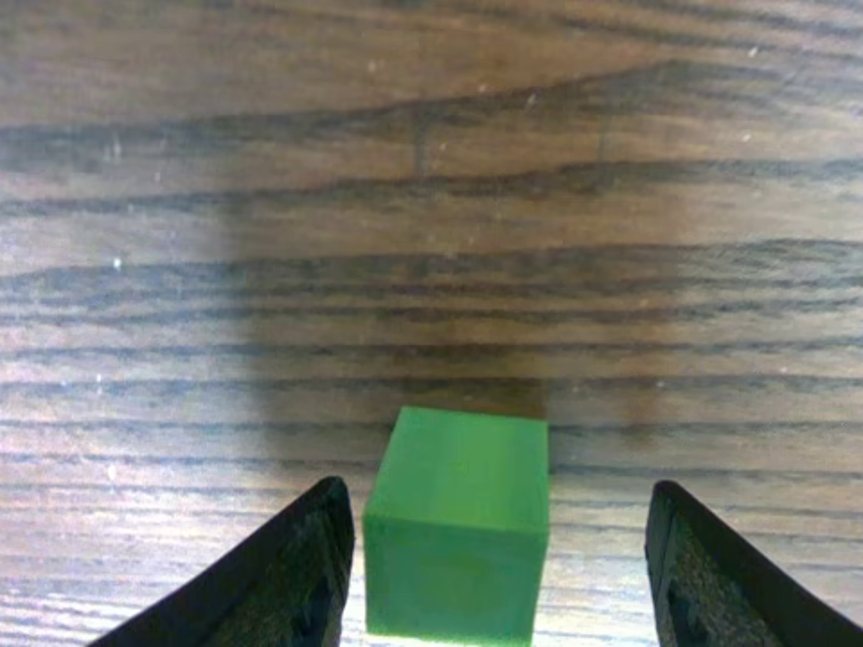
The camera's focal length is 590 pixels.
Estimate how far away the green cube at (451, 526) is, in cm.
7.9
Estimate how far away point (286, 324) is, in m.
0.097
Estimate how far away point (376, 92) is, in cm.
8.0
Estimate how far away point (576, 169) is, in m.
0.084
